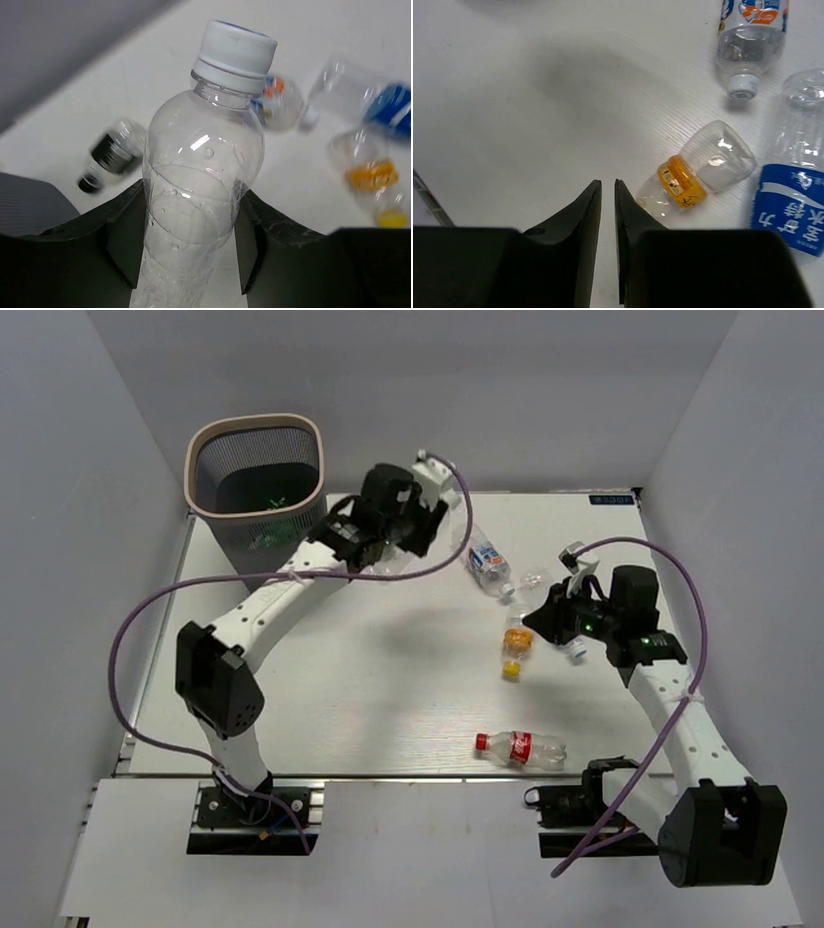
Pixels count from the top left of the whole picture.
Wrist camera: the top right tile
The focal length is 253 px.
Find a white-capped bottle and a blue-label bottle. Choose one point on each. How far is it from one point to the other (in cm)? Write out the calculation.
White-capped bottle: pixel (751, 38), depth ≈ 24.7 cm
Blue-label bottle: pixel (791, 198), depth ≈ 20.9 cm
Gap in the image plane ≈ 15.3 cm
Depth gap = 24.7 − 20.9 = 3.8 cm
Total distance = √(gap in the image plane² + depth gap²) = √(15.3² + 3.8²) = 15.8 cm
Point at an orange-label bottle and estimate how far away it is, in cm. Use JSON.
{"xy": [699, 170], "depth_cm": 27.2}
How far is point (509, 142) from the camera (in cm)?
38.6
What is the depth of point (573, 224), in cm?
8.2
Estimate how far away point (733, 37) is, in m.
0.257
